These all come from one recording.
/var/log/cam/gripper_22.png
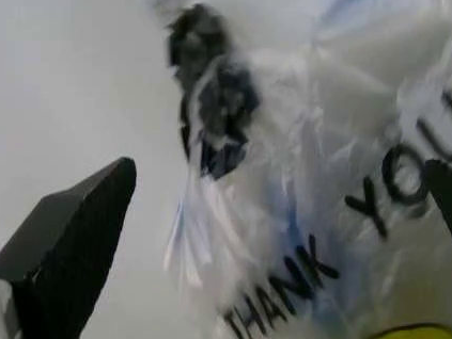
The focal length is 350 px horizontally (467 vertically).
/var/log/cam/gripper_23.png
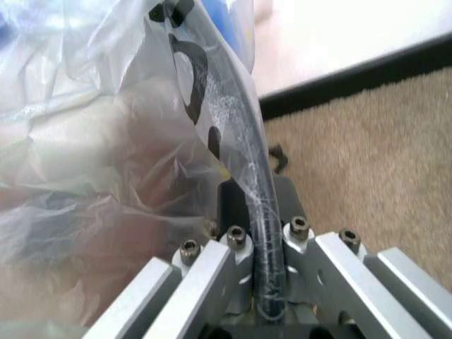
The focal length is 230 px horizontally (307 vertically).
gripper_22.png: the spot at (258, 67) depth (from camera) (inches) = 9.6
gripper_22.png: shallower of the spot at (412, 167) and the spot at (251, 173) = spot at (412, 167)
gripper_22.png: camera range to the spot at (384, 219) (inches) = 8.5
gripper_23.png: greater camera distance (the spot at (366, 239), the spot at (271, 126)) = spot at (271, 126)
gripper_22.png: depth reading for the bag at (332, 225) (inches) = 9.3
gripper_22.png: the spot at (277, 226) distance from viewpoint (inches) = 10.3
